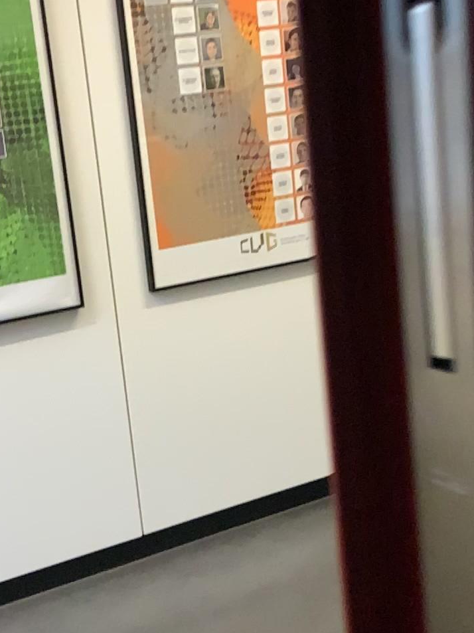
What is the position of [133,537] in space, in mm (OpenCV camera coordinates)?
(-326, 694, 3331)

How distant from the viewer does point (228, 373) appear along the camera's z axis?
344 cm

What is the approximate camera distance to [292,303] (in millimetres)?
3520

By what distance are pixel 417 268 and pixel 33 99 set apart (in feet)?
9.13

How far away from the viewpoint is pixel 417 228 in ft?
0.90

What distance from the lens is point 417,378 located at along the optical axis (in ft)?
0.96

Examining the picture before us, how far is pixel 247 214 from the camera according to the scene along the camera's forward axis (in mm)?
3365

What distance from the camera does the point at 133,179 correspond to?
3138mm

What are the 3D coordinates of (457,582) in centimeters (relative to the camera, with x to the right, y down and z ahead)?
(6, 8, 31)

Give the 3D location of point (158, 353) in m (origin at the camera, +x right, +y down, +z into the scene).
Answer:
(-0.24, 0.11, 3.28)

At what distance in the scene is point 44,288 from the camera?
3.02 m

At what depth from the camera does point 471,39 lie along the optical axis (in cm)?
27

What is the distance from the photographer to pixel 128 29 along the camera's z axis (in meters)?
3.05
